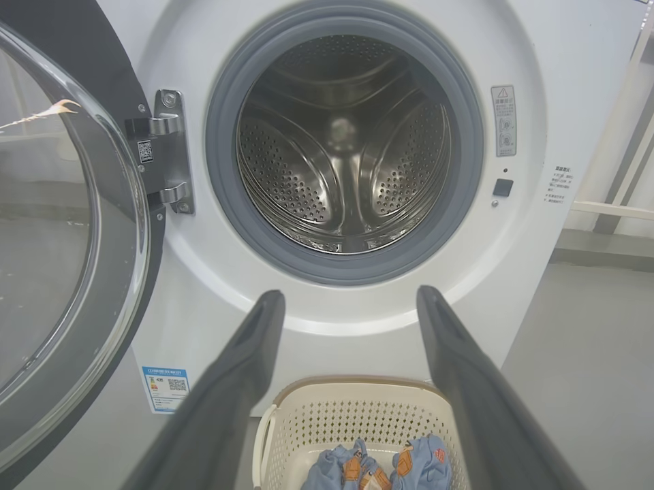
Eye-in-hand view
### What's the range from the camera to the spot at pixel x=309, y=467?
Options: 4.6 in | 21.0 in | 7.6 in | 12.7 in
21.0 in

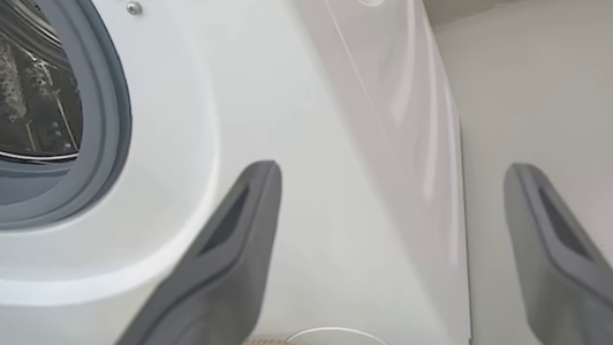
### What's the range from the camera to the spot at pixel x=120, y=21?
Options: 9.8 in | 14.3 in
14.3 in

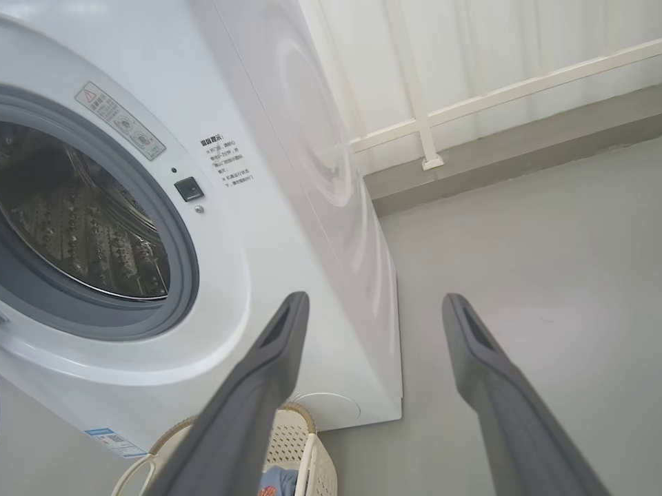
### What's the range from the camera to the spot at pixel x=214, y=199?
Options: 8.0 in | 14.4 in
14.4 in

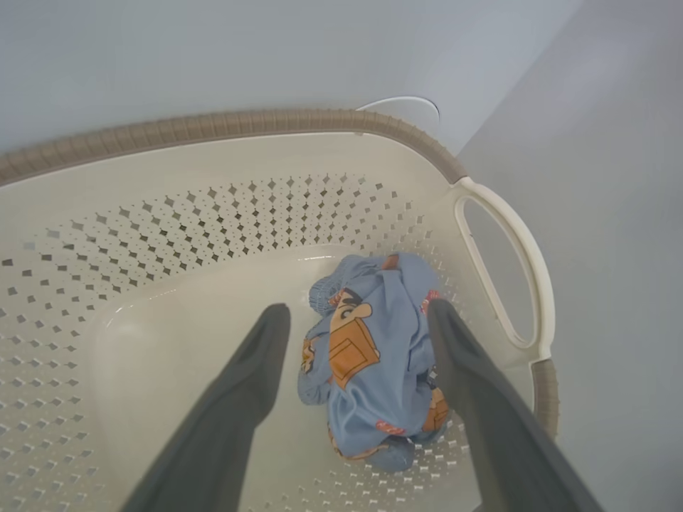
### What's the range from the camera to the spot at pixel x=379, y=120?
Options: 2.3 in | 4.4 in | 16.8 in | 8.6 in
8.6 in

